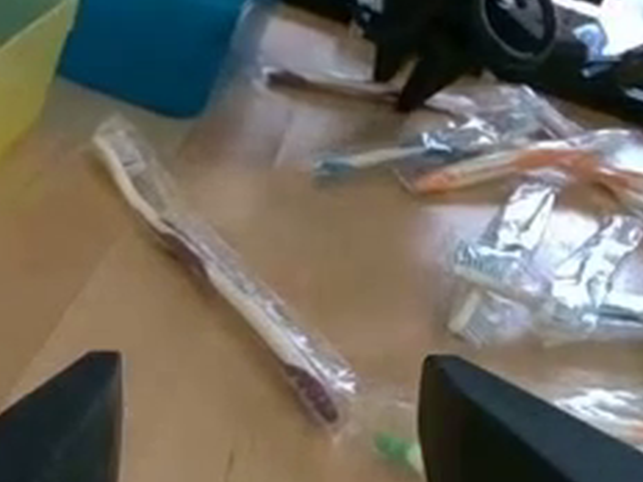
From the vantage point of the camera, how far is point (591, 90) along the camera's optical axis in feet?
2.41

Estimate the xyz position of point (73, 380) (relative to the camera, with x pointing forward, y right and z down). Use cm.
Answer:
(9.3, -2.6, 1.5)

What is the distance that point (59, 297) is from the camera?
1.062 ft

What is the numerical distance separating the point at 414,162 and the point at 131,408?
0.29 metres

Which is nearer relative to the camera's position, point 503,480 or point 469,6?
point 503,480

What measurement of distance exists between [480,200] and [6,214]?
27.4cm

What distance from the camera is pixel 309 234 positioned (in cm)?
42.5

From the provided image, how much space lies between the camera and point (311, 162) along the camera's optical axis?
494 mm

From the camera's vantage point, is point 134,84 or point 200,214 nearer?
point 200,214

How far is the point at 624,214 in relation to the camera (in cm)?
56.3

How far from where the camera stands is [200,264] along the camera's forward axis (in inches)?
14.23

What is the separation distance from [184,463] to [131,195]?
14.9cm

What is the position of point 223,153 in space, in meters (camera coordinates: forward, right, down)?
(0.465, -0.052, -0.045)

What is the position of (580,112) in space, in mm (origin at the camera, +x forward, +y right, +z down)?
(720, 193, -98)

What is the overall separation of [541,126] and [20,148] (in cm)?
37.5

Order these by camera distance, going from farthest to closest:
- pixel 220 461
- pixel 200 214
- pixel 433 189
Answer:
1. pixel 433 189
2. pixel 200 214
3. pixel 220 461

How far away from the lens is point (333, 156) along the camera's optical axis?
495 mm

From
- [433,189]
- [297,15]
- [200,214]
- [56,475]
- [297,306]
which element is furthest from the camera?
[297,15]

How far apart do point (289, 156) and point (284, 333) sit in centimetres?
17.3

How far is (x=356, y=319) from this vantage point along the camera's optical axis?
0.38 meters

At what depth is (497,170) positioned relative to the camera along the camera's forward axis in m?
0.56

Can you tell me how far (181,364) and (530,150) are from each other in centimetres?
33.1

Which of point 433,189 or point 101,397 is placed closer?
point 101,397
